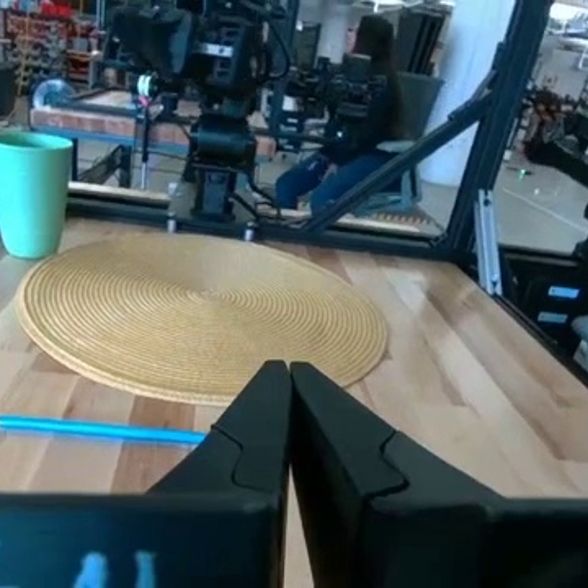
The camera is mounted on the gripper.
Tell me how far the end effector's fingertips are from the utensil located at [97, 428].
272 mm
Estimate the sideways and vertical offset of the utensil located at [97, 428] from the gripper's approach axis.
left 110 mm / down 144 mm
